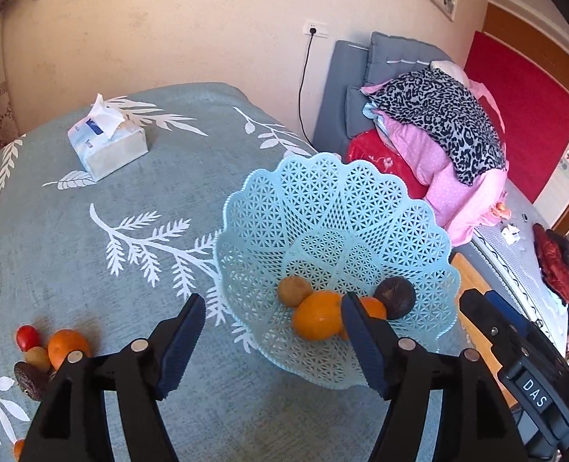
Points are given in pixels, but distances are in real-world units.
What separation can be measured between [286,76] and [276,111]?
22.6 cm

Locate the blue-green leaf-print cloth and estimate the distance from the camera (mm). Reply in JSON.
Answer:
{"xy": [79, 249], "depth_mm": 182}

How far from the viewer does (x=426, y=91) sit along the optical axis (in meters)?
1.07

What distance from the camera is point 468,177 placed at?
2.772ft

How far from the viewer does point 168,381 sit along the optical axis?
56 millimetres

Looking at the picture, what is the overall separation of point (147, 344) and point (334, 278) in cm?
18.1

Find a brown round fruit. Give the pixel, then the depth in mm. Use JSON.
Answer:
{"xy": [294, 290], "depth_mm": 186}

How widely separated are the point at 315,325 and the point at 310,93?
1.50 meters

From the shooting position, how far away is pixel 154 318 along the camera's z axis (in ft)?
0.55

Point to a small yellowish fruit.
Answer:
[38, 358]

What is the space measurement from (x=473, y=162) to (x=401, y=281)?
1049 mm

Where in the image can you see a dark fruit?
(32, 381)

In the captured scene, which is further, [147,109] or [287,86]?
[287,86]

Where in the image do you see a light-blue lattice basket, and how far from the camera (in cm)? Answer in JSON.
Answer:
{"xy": [334, 194], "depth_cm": 25.6}

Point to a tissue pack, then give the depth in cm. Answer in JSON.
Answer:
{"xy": [109, 147], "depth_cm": 22.9}

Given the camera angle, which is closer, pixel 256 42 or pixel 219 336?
pixel 219 336

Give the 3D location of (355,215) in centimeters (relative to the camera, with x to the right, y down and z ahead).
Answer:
(7.7, -1.7, 25.7)

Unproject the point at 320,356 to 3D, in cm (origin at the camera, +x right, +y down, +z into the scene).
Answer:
(2.7, 9.1, 15.8)

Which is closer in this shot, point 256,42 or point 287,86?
point 256,42

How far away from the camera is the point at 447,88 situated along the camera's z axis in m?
1.01

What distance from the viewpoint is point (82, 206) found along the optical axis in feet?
0.70

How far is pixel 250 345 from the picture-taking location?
0.17 meters

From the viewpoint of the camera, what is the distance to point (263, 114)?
0.41 metres
